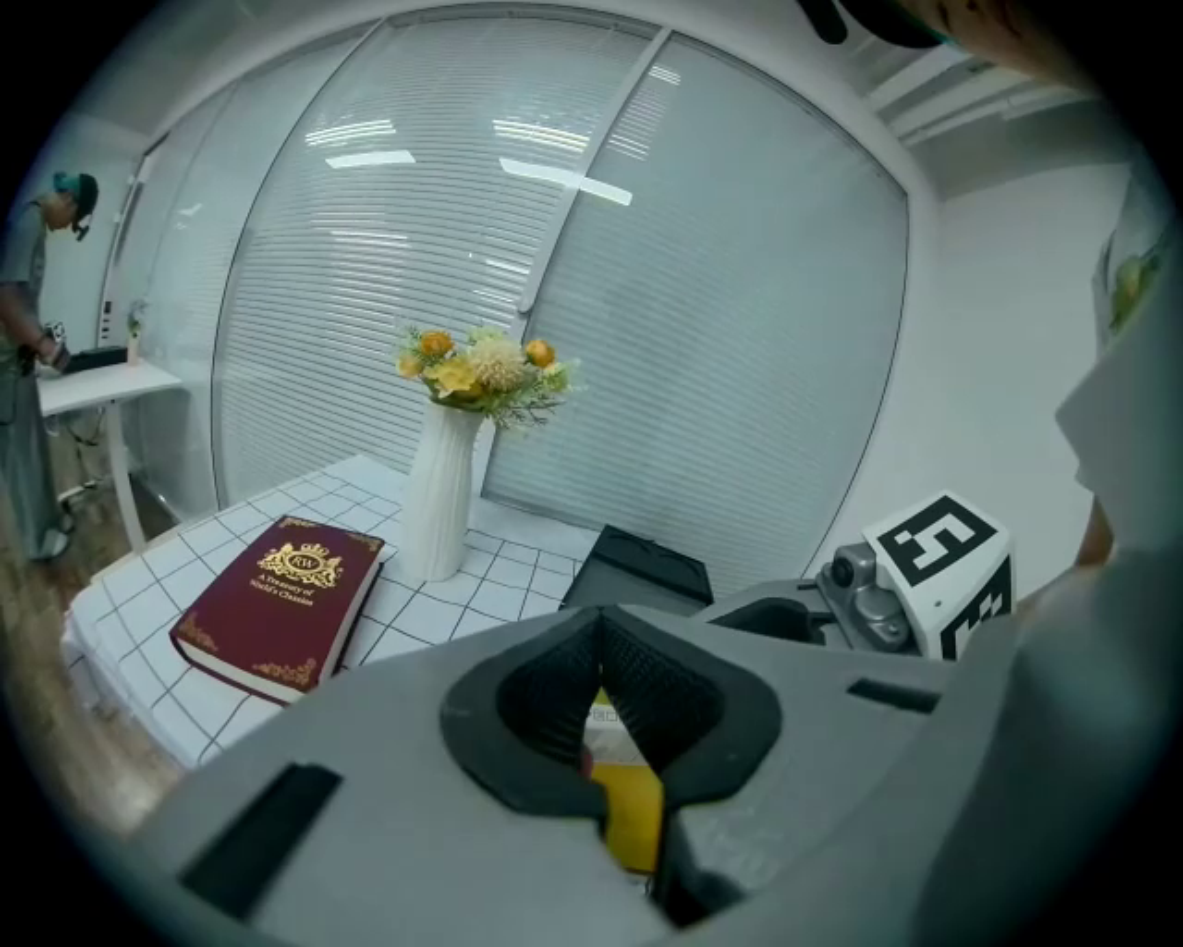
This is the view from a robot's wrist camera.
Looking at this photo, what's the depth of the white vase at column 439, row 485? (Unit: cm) 30.8
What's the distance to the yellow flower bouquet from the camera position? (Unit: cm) 29.1
